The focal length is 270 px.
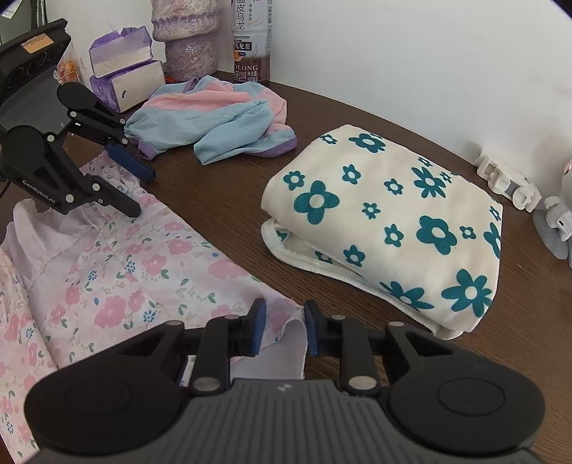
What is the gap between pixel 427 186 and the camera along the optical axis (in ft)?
0.565

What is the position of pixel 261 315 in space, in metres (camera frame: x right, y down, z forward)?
(-0.011, 0.033, 0.117)

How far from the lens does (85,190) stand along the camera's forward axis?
16.4 centimetres

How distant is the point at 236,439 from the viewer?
3.7cm

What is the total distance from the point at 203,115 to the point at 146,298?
222 millimetres

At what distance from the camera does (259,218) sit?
0.219 m

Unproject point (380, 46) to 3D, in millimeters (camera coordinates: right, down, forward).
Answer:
(130, -267, 276)

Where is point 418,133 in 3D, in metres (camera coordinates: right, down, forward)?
(0.194, -0.158, 0.334)

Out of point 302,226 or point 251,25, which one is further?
point 251,25

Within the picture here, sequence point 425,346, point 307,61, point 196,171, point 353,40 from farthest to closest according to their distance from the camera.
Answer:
point 307,61
point 353,40
point 196,171
point 425,346

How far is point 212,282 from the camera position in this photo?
0.548ft

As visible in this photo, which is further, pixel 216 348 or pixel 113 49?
pixel 113 49

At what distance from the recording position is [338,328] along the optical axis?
96 mm

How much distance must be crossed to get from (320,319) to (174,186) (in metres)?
0.201

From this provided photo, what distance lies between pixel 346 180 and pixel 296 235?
0.050 meters

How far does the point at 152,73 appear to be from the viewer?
1.124 ft

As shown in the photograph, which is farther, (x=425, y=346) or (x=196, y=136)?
(x=196, y=136)

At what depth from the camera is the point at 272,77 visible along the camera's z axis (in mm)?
406

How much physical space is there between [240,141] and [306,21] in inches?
9.90

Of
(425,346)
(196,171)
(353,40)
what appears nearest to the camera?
(425,346)

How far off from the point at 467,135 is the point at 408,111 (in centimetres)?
9.2

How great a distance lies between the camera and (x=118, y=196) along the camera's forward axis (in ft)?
0.623
